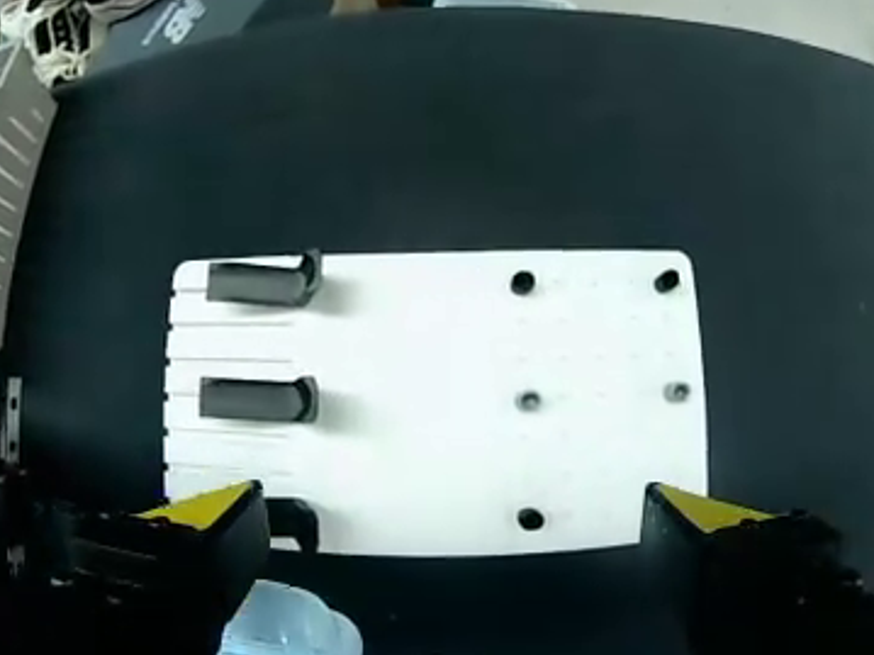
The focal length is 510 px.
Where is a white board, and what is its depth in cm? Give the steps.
Location: (427, 456)
Edge pixels: (437, 254), (437, 553)
Apparent size = 553 - 254 = 299 px
Actual size ≈ 15.6 cm
Distance = focal length × actual size / apparent size = 510 × 15.6 / 299 = 26.6 cm
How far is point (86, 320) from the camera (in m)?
0.273
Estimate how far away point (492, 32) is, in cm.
31.8
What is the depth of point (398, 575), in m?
0.240
